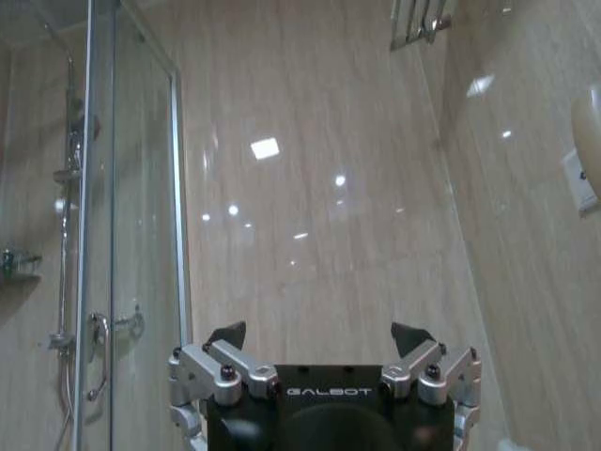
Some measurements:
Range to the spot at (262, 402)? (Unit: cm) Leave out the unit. 12.8
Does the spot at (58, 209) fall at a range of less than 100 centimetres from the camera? no
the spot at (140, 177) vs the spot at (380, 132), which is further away spot at (380, 132)
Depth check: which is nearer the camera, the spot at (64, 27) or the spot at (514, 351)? spot at (514, 351)
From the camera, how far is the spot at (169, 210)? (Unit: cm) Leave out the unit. 118.6
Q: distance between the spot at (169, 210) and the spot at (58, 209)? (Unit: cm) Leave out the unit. 52.7
